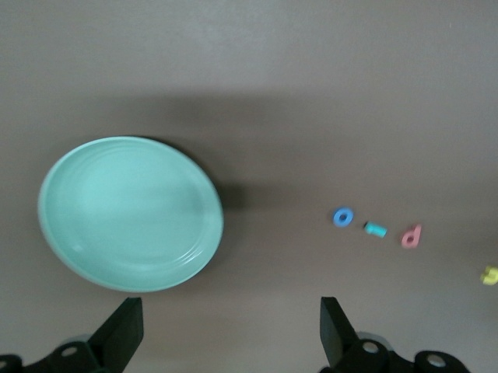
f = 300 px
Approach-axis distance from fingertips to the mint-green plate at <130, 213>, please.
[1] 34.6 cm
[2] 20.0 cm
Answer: [2]
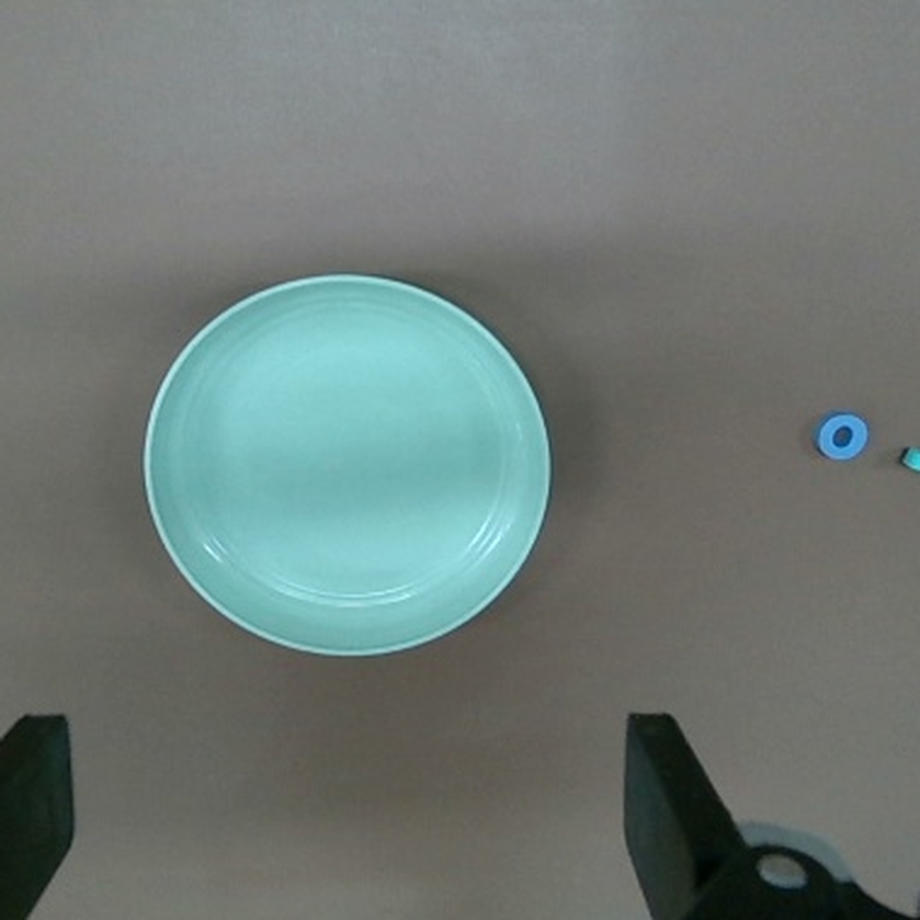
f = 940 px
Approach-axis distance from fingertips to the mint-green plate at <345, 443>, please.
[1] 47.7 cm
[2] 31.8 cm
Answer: [2]
